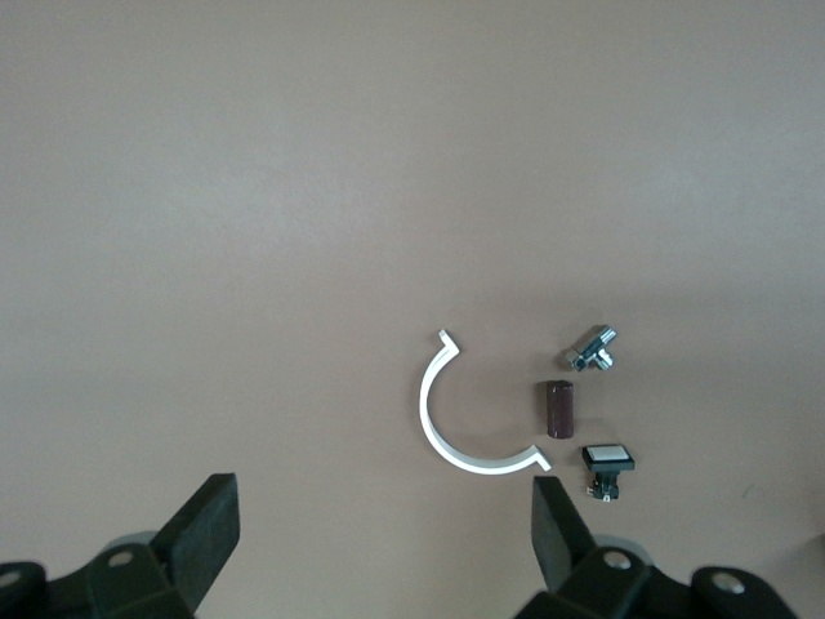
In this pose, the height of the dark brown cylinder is 1.0 inches.
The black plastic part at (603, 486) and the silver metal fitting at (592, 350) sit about 6.5 inches from each other.
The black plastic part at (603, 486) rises 1.3 inches from the table.
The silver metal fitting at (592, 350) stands 0.8 inches high.
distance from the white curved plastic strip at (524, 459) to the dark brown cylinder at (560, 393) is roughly 3.5 inches
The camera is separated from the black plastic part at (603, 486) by 22.7 inches.
